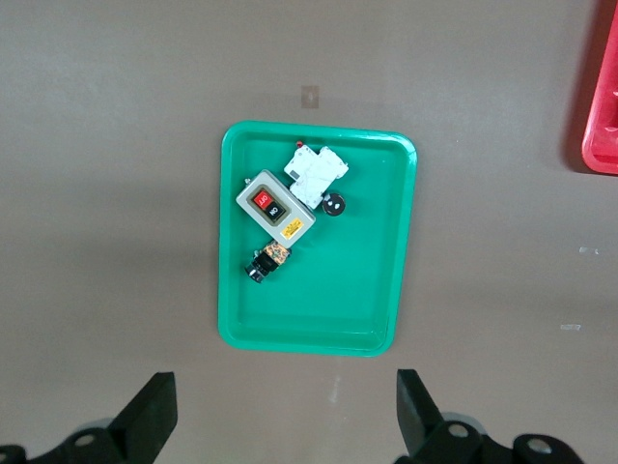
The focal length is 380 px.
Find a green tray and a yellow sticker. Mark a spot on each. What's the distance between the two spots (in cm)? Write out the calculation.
Green tray: pixel (329, 302), depth ≈ 57.7 cm
Yellow sticker: pixel (293, 227), depth ≈ 49.9 cm
Offset in the image plane ≈ 12.4 cm
Depth offset = 57.7 − 49.9 = 7.8 cm
Total distance = √(offset in the image plane² + depth offset²) = √(12.4² + 7.8²) = 14.6 cm
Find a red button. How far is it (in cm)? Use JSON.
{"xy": [263, 198], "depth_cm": 48.7}
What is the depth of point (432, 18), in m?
0.488
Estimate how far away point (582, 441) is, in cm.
64.1
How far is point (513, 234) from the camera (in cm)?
55.6
